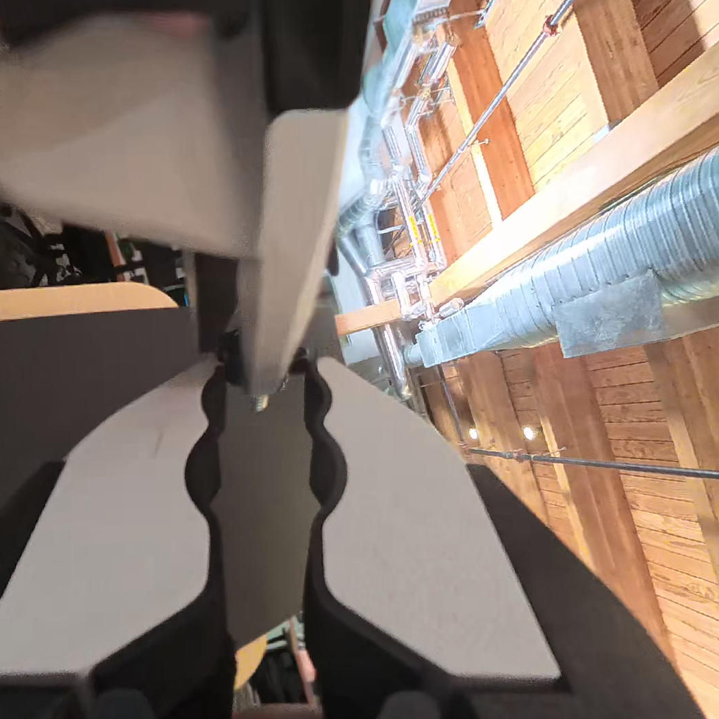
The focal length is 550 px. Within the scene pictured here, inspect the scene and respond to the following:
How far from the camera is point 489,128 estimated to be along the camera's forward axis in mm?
4490

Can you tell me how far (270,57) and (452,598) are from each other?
0.082 metres

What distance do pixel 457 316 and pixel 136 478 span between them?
4.132 metres

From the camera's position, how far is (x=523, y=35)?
4.175 meters

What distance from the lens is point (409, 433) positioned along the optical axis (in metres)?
0.103

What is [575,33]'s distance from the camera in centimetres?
330.3

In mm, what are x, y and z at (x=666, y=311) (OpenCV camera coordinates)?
(1136, -153, 2372)

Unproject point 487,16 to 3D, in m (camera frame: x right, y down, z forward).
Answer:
(0.860, -2.465, 4.527)

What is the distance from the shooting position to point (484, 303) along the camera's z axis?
12.031 ft

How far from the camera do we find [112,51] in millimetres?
84

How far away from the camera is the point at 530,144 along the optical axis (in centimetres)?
441.5

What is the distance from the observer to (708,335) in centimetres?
313.5

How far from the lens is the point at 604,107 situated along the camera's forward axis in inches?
126.67

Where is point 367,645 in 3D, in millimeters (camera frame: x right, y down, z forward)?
(0, 35, 65)
